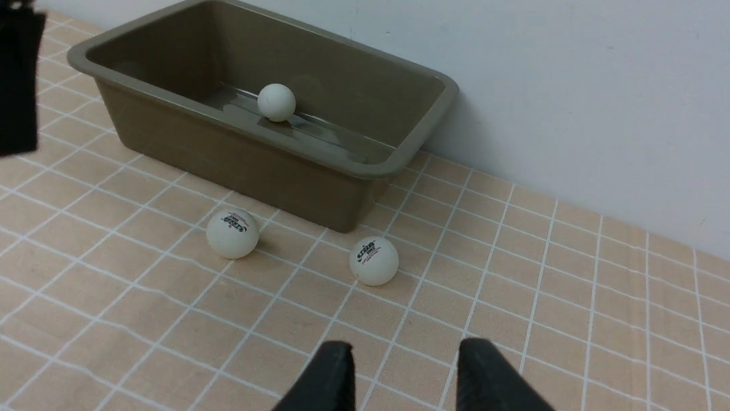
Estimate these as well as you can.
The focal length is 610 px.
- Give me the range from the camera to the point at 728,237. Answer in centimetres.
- 60.9 centimetres from the camera.
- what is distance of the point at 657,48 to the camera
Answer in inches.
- Depth: 21.5 inches.
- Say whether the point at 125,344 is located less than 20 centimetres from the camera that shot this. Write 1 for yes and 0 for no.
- 0
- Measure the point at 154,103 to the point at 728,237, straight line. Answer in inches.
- Somewhere around 22.1 inches.
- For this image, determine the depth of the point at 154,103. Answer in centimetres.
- Around 51.9 centimetres.
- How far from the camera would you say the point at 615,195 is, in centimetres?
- Roughly 63.4 centimetres.
